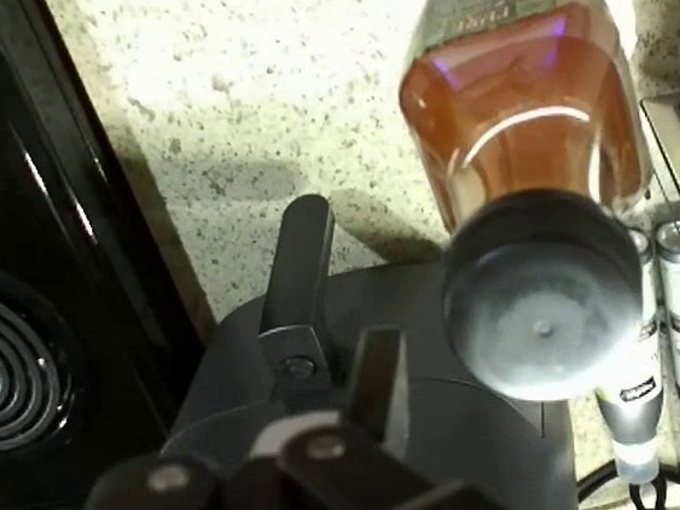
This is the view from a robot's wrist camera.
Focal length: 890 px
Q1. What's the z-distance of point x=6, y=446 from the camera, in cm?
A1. Roughly 70.8 cm.

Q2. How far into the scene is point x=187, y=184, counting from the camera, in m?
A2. I'd estimate 0.648 m.

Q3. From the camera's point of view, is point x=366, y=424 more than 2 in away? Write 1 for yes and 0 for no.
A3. 1

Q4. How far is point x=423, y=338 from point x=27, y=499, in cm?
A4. 37.3 cm or so.

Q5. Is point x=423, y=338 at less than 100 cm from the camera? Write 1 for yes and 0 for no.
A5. 1

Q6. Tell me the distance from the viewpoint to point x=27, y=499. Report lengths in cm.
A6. Looks like 73.5 cm.

